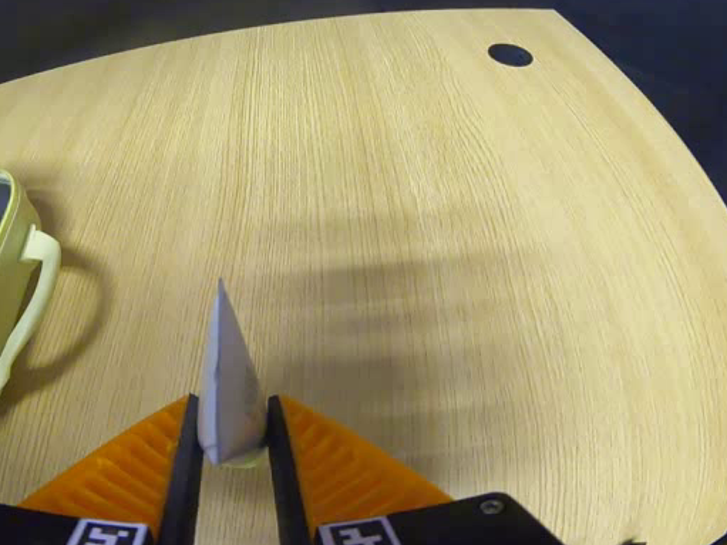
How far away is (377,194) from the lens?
0.374 metres

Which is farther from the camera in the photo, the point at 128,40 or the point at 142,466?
the point at 128,40

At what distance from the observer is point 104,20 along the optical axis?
0.448m

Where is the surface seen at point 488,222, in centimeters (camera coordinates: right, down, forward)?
(10.1, -4.1, 35.4)

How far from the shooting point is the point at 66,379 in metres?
0.288

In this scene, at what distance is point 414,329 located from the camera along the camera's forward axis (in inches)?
12.26

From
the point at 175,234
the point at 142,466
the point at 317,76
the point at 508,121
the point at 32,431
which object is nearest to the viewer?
the point at 142,466

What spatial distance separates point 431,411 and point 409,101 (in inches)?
12.92

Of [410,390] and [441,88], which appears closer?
[410,390]

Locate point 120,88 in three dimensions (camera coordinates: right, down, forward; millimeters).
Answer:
(-302, -267, 482)

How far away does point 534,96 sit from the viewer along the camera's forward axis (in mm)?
434

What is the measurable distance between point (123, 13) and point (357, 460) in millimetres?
626

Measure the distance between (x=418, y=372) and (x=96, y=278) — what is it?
271mm

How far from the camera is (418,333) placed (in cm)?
31.0

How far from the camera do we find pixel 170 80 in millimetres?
482

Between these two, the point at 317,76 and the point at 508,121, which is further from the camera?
the point at 317,76

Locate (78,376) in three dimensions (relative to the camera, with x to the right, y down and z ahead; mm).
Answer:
(-205, 98, 290)

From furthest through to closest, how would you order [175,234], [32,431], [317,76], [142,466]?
[317,76]
[175,234]
[32,431]
[142,466]

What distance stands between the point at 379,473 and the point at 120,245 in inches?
13.36

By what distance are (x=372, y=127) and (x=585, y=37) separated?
374mm

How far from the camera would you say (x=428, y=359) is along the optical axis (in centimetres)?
30.0

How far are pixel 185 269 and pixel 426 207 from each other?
0.200 metres

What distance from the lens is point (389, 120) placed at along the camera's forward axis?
42.1 centimetres
